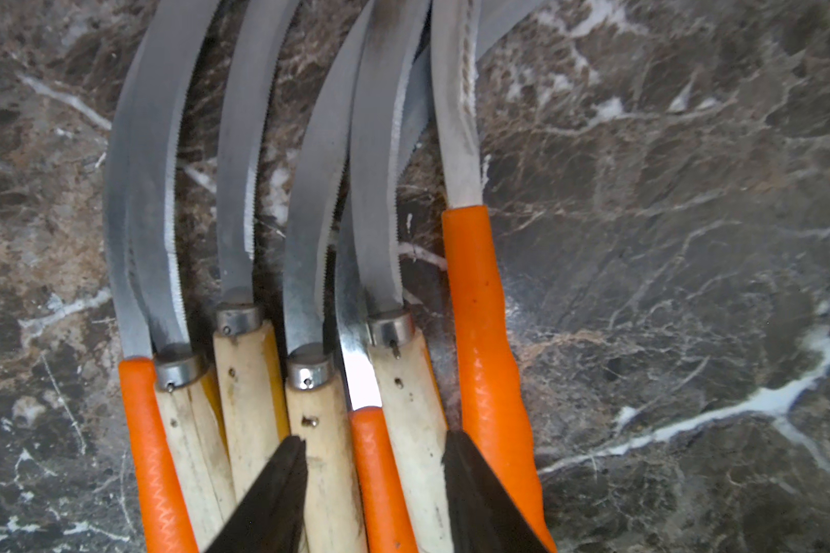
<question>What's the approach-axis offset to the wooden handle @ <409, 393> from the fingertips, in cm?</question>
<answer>2.3 centimeters</answer>
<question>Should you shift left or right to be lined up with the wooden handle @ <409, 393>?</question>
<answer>Right</answer>
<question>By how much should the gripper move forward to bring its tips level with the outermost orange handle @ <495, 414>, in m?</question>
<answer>0.025 meters</answer>
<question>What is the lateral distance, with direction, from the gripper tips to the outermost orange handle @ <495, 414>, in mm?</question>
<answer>42 millimeters right</answer>
